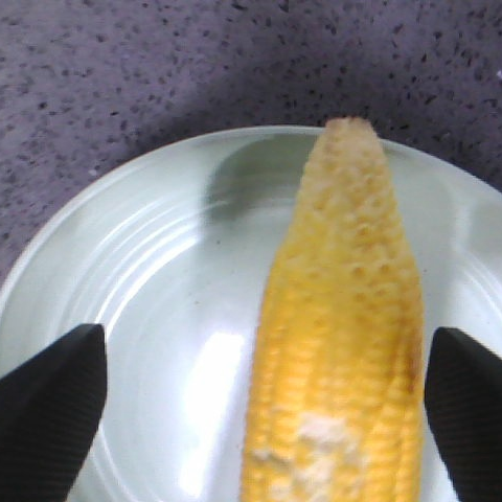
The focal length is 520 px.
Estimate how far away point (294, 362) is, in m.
0.101
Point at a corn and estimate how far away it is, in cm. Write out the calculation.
Location: (333, 413)
Endpoints: (262, 309), (422, 312)
Span in the image = √((422 − 262)² + (312 − 309)²) = 160 px
Actual span ≈ 3.3 cm
Distance = focal length × actual span / span in the image = 520 × 3.3 / 160 = 10.7 cm
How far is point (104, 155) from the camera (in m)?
0.168
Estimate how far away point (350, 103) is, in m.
0.153
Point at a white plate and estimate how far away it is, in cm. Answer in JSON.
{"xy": [159, 253], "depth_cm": 16.2}
